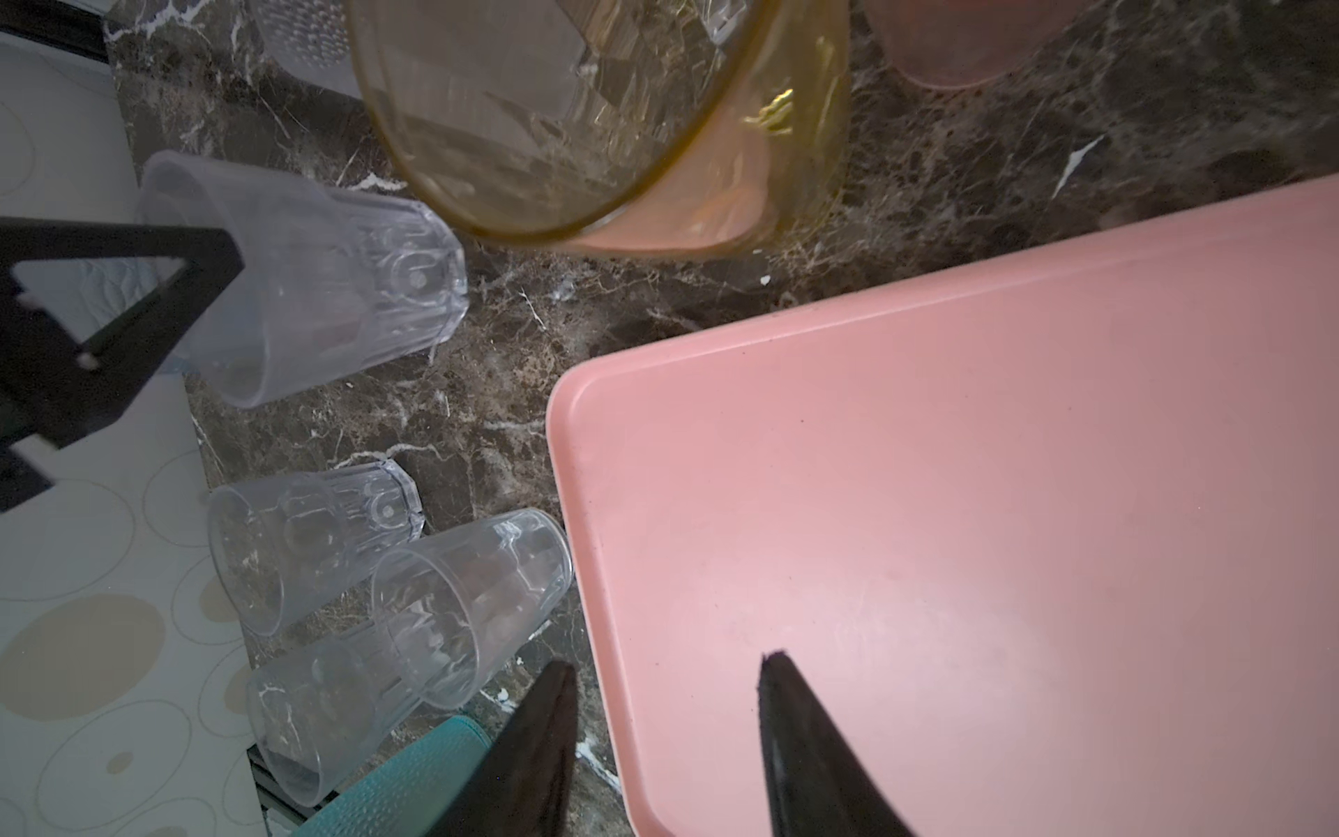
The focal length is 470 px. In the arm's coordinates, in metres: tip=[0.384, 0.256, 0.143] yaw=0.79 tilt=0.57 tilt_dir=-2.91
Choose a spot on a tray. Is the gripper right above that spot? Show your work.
Tray: at (1015, 471)
Going straight down, the gripper lands at: (801, 493)
Gap right in the image ≈ 0.074 m
Gap up in the image ≈ 0.018 m
Image right, in the arm's axes = (cos(yaw), sin(yaw)) = (cos(0.79), sin(0.79)) = (0.704, 0.710)
Image up, in the arm's axes = (-sin(yaw), cos(yaw)) = (-0.710, 0.704)
Move = gap right · image right + gap up · image up = 0.074 · (0.704, 0.710) + 0.018 · (-0.710, 0.704) = (0.039, 0.065) m
Target = tip + move = (0.384, 0.256) + (0.039, 0.065) = (0.423, 0.321) m
Length of the move = √(0.039² + 0.065²) = 0.076 m
Lined up (within 0.02 m)? 0.076 ≥ 0.02, so no
